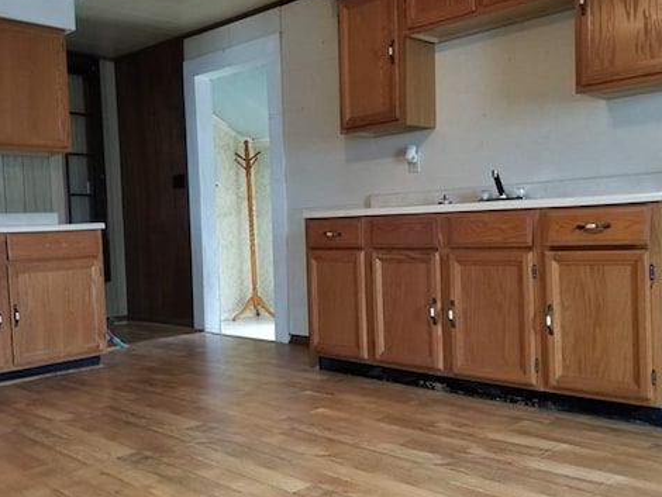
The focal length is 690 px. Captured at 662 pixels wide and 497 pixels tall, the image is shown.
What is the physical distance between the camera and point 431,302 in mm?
3280

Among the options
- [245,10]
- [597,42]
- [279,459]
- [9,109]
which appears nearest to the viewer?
[279,459]

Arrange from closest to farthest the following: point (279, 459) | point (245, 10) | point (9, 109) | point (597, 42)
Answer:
point (279, 459) → point (597, 42) → point (9, 109) → point (245, 10)

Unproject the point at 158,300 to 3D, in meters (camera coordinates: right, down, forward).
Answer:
(-1.51, 0.46, 5.97)

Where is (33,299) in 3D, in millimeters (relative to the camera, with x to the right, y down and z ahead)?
(-1677, 285, 3797)

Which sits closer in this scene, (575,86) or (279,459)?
(279,459)

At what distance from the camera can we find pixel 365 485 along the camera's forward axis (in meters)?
2.12

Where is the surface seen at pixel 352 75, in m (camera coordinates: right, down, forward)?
(0.12, -0.98, 3.96)

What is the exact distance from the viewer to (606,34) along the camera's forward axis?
294cm

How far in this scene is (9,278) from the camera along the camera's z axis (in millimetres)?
3684

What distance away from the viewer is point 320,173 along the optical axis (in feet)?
15.2

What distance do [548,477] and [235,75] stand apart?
15.6 ft

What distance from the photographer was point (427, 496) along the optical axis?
202 cm

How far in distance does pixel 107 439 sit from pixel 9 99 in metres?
2.52

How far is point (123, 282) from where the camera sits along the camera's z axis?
20.6 ft

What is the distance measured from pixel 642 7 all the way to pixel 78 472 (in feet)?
8.99

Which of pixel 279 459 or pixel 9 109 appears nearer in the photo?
pixel 279 459

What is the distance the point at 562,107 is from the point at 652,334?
1.28 m

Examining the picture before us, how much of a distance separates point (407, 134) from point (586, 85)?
1.23 m

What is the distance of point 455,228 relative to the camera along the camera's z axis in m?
3.18

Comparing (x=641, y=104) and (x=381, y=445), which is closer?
(x=381, y=445)

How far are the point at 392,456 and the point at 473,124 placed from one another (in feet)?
6.65

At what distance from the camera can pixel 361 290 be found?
3.60 meters
